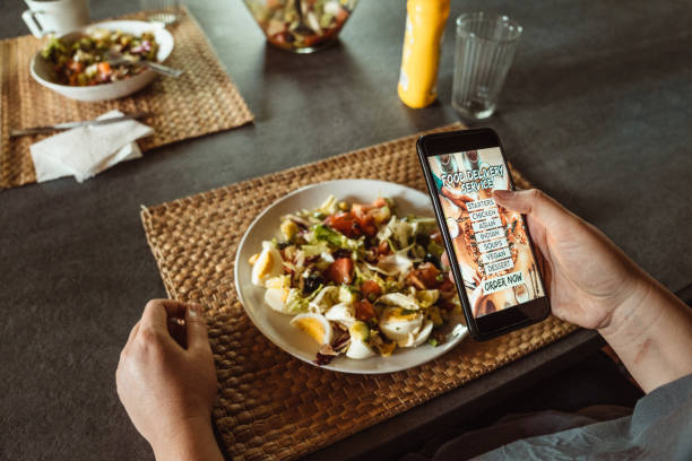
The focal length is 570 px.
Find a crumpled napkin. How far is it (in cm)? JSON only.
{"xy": [87, 149], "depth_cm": 66.9}
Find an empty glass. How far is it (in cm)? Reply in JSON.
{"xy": [482, 62], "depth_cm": 71.4}
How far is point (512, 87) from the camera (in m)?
0.815
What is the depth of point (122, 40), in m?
0.780
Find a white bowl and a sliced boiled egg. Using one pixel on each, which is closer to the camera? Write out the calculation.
White bowl: pixel (113, 87), depth ~ 71.8 cm
Sliced boiled egg: pixel (405, 325), depth ~ 48.5 cm
Comparison: 48.5 < 71.8
Closer to the camera: sliced boiled egg
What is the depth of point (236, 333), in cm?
51.5
